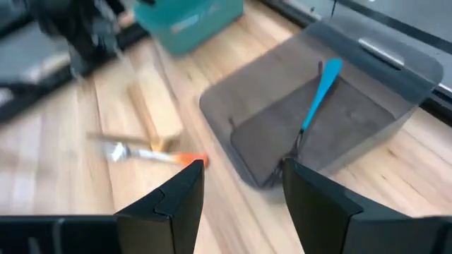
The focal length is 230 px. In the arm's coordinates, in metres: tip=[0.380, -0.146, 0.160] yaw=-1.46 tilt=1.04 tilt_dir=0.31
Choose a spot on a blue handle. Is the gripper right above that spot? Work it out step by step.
Blue handle: at (333, 66)
Going straight down, the gripper lands at: (286, 237)
Offset right in the image: about 0.095 m
Offset up in the image: about 0.192 m
Image right, in the arm's axes = (cos(yaw), sin(yaw)) = (cos(-1.46), sin(-1.46)) = (0.111, -0.994)
Image up, in the arm's axes = (-sin(yaw), cos(yaw)) = (0.994, 0.111)
Move = offset right * image right + offset up * image up = 0.095 * (0.111, -0.994) + 0.192 * (0.994, 0.111) = (0.201, -0.073) m
Target = tip + move = (0.380, -0.146) + (0.201, -0.073) = (0.581, -0.219) m
Length of the move = sqrt(0.201^2 + (-0.073)^2) = 0.214 m
Lined up (within 0.02 m)? 0.214 >= 0.02, so no
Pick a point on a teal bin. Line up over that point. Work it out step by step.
Teal bin: at (178, 29)
Going straight down, the gripper lands at: (286, 237)
Offset right in the image: about -0.124 m
Offset up in the image: about 0.327 m
Image right, in the arm's axes = (cos(yaw), sin(yaw)) = (cos(-1.46), sin(-1.46)) = (0.111, -0.994)
Image up, in the arm's axes = (-sin(yaw), cos(yaw)) = (0.994, 0.111)
Move = offset right * image right + offset up * image up = -0.124 * (0.111, -0.994) + 0.327 * (0.994, 0.111) = (0.311, 0.160) m
Target = tip + move = (0.380, -0.146) + (0.311, 0.160) = (0.691, 0.014) m
Length of the move = sqrt(0.311^2 + 0.160^2) = 0.350 m
Lined up before the move (within 0.02 m)? 0.350 >= 0.02, so no
